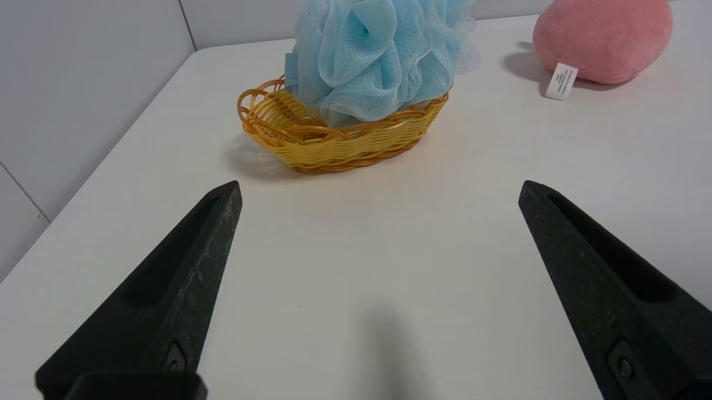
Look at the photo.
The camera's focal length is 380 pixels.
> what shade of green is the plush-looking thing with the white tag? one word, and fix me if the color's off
Pink
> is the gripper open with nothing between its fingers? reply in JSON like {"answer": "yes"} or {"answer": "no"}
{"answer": "yes"}
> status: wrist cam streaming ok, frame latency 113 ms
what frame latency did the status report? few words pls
113 ms frame latency
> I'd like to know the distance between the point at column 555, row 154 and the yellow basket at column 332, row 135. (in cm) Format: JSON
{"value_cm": 18.4}
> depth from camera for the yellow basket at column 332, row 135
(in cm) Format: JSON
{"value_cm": 28.2}
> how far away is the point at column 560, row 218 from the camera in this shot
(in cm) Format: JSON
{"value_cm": 10.3}
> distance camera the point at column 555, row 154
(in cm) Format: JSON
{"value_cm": 31.4}
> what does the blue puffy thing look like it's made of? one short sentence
It looks like it's made of soft bunched-up mesh netting.
